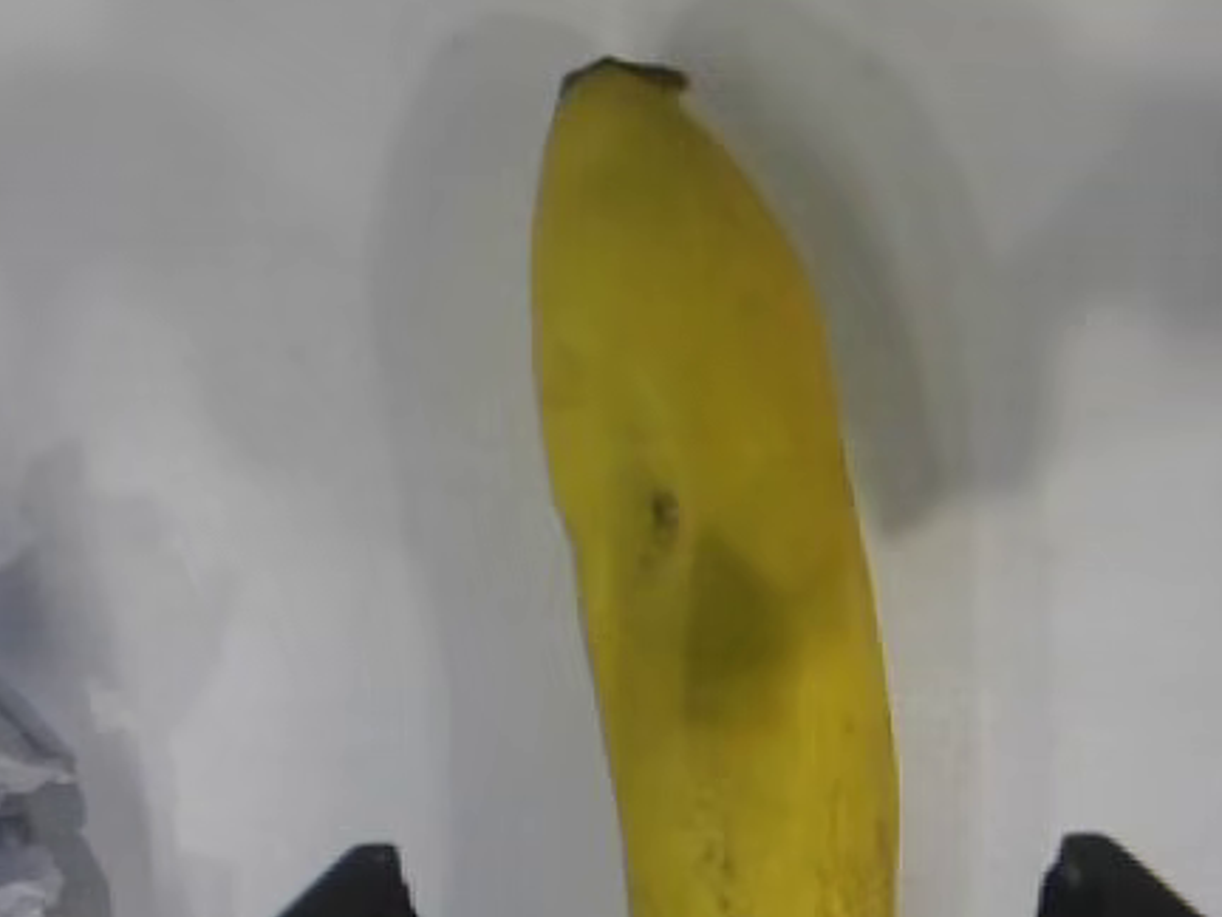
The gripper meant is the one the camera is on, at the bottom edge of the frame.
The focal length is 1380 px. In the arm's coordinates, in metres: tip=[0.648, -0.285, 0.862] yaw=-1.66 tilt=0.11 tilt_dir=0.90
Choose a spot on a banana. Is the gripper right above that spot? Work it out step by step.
Banana: pixel (683, 372)
Going straight down, the gripper lands at: (736, 729)
Error right in the picture ≈ -0.006 m
Error up in the picture ≈ 0.037 m
Picture right, in the arm's axes = (cos(yaw), sin(yaw)) = (cos(-1.66), sin(-1.66)) = (-0.089, -0.996)
Picture up, in the arm's axes = (-sin(yaw), cos(yaw)) = (0.996, -0.089)
Move = error right × picture right + error up × picture up = -0.006 × (-0.089, -0.996) + 0.037 × (0.996, -0.089) = (0.037, 0.003) m
Target = tip + move = (0.648, -0.285) + (0.037, 0.003) = (0.685, -0.282) m
Distance to move = √(0.037² + 0.003²) = 0.037 m
Lined up (within 0.02 m)? 0.037 ≥ 0.02, so no
